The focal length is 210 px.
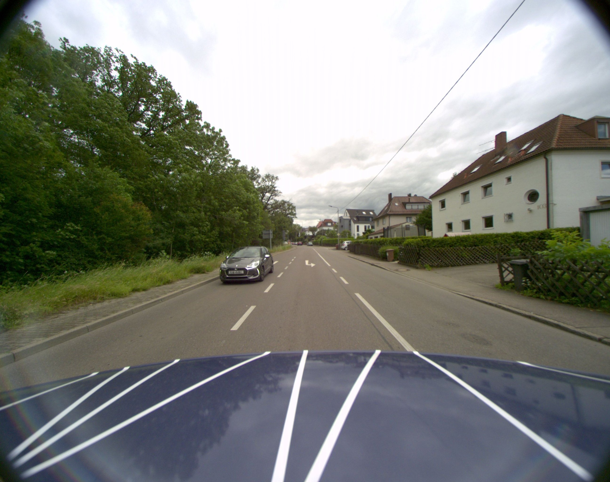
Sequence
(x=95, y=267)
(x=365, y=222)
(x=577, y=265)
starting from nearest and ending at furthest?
(x=577, y=265) → (x=95, y=267) → (x=365, y=222)

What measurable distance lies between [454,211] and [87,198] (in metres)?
29.7

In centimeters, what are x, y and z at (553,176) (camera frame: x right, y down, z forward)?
(1612, -436, 1394)

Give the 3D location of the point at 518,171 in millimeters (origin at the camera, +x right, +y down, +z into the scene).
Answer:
(16062, -5457, 16228)

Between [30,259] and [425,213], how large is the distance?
3755 cm

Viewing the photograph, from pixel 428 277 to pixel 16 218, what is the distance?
675 inches

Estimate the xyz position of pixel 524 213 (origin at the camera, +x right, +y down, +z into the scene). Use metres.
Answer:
(16.06, -2.22, 15.77)

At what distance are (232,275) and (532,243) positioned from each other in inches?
602

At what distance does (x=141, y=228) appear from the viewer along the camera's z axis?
11719mm

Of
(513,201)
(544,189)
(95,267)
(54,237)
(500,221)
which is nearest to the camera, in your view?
(54,237)

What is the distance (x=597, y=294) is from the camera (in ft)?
14.1

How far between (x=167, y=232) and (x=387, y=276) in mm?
17435

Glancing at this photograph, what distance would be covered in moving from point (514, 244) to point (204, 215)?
2428 cm

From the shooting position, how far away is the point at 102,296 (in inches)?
231

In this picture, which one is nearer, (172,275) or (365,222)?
(172,275)

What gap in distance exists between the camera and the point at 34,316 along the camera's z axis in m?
4.31

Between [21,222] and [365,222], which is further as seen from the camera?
[365,222]

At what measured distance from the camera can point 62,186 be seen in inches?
411

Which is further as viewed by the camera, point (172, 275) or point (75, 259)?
point (75, 259)

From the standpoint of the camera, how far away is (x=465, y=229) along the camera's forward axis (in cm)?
2188

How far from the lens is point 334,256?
23.3m

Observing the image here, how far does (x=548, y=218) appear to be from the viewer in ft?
46.5

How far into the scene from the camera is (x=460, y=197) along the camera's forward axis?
22287 millimetres
